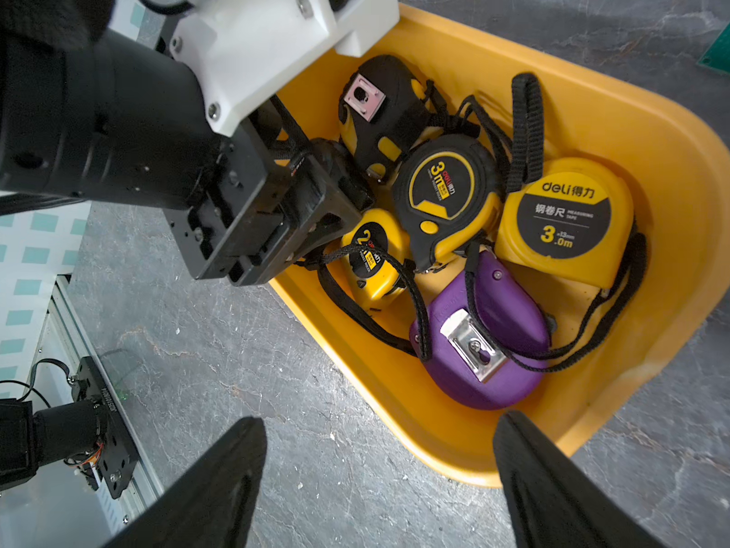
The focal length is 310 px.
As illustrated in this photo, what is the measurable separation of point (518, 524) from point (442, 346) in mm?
93

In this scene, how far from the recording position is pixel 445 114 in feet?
0.648

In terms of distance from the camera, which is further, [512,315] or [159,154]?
[512,315]

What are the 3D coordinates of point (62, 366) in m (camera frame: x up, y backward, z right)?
(-0.135, -0.506, -0.471)

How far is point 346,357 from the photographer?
0.561ft

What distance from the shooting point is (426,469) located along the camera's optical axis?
0.675 ft

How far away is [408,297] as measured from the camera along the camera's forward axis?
21.7cm

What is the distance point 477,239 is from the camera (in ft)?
0.562

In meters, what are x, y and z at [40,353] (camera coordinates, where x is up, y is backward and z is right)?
(-0.137, -0.603, -0.601)

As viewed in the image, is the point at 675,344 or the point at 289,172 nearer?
the point at 675,344

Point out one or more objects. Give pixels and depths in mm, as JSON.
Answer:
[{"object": "purple tape", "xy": [482, 341], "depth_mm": 158}]

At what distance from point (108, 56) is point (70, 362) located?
1.980 feet

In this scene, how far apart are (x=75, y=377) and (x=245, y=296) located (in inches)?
14.91

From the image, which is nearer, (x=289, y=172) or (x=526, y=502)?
(x=526, y=502)

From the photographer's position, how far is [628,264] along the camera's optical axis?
14.5cm

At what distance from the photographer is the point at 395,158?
0.206 metres

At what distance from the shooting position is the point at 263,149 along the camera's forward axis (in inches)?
5.00

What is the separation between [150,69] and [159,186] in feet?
0.132
